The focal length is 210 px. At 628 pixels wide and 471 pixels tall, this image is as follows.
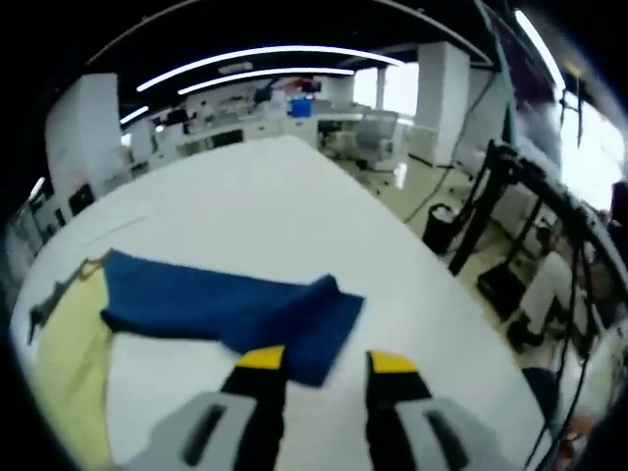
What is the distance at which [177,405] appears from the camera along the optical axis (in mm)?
97

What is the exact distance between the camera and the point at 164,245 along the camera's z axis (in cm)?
24.5

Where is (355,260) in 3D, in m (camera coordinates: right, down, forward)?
(0.036, 0.005, 0.215)

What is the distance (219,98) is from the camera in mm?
4204

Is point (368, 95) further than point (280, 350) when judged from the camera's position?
Yes

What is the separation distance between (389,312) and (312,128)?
2312mm

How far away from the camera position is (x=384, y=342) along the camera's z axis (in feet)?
0.475

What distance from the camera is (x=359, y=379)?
12.4 cm

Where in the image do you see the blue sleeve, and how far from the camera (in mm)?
[226, 309], 164 mm

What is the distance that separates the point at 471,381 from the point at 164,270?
33.6cm

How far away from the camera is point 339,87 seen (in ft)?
16.257

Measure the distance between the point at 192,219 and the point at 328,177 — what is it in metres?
0.271

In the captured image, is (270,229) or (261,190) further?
(261,190)

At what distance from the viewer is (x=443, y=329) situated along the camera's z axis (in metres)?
0.148

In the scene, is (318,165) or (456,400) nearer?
(456,400)

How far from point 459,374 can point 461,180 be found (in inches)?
143.37

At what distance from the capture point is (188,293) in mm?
174

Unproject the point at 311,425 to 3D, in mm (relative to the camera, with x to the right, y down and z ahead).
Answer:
(-6, 109, 100)
